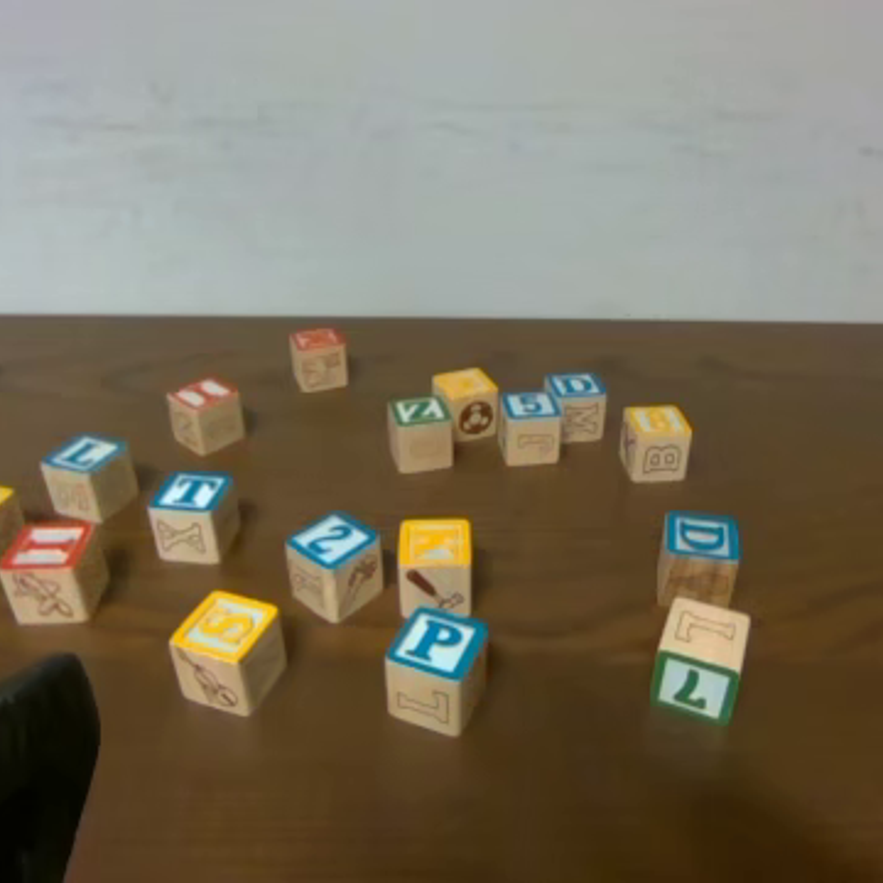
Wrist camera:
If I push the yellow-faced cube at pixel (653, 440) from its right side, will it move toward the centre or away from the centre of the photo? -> Toward the centre.
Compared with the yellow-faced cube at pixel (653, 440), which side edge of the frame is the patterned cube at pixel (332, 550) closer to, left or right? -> Left.
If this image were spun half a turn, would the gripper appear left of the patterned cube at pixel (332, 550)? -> Yes.
